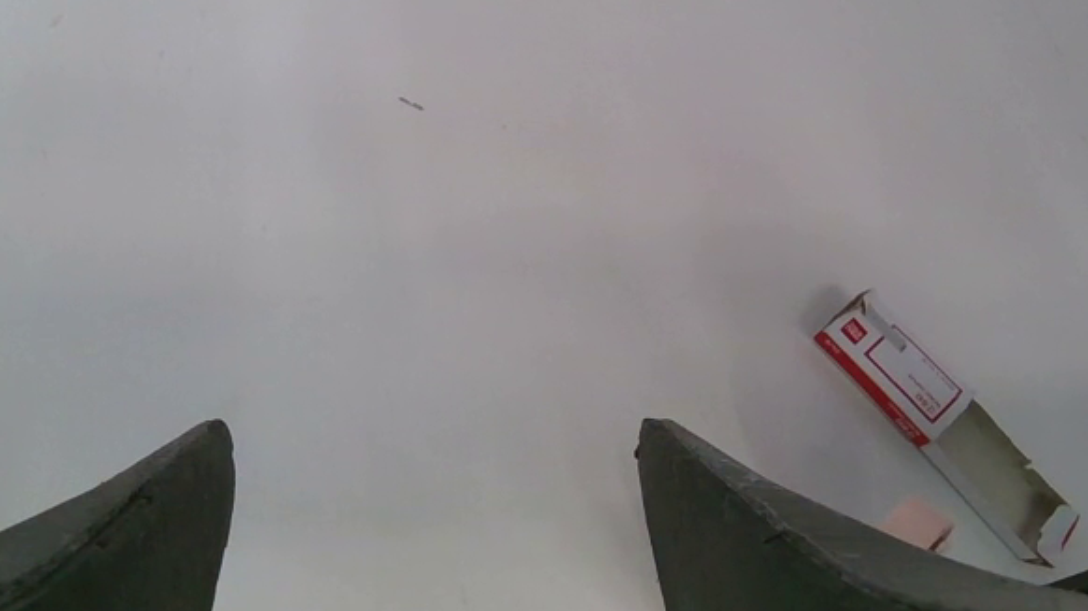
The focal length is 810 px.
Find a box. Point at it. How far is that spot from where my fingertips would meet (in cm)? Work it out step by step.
Where the fingertips would meet: at (436, 442), depth ~ 14.9 cm
Box: at (933, 408), depth ~ 35.9 cm
Forward = object depth - fingertip depth = 35.9 - 14.9 = 21.0 cm
Right of the fingertips ~ 22.0 cm
Down from the fingertips ~ 0.9 cm
Straight-line distance = sqrt(forward**2 + right**2 + down**2) = sqrt(21.0**2 + 22.0**2 + 0.9**2) = 30.4 cm
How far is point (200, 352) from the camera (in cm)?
29.9
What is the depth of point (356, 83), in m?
0.38
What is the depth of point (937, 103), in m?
0.49
